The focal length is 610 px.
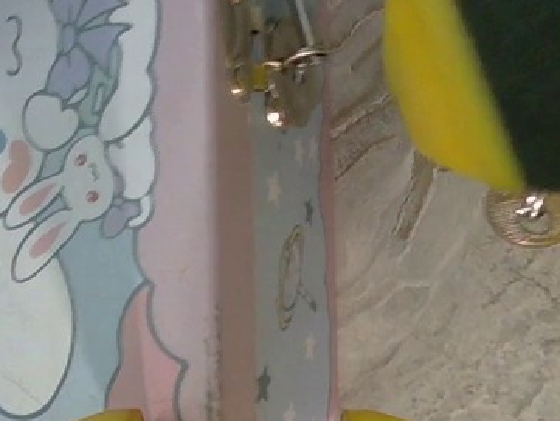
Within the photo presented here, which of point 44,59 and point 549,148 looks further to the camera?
point 44,59

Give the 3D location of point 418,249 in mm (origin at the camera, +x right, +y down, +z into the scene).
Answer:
(33, 9, 152)

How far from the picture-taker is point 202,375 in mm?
89

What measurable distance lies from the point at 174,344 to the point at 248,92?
0.044m

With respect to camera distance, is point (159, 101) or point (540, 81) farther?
point (159, 101)

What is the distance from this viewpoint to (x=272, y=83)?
0.111 metres

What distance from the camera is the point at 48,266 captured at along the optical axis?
0.326 feet

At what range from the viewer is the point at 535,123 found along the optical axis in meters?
0.067

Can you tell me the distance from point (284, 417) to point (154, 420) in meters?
0.032

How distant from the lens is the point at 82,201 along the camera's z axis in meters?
0.098

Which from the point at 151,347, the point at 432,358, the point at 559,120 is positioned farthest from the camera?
the point at 432,358

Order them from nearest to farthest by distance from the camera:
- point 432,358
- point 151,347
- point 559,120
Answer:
point 559,120 < point 151,347 < point 432,358

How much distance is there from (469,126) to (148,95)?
49 millimetres

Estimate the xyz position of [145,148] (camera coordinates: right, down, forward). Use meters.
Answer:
(-0.021, -0.010, 0.094)

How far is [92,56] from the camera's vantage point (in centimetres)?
9.9

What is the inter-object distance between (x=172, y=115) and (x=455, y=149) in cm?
4.2

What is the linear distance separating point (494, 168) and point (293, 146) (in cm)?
6.1

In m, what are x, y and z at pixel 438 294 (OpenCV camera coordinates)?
(0.038, 0.020, 0.149)

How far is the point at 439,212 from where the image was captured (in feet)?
0.494

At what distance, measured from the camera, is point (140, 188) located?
94mm

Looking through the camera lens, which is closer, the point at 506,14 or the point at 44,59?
the point at 506,14

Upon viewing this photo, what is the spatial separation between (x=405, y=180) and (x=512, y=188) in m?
0.083

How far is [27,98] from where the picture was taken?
104mm
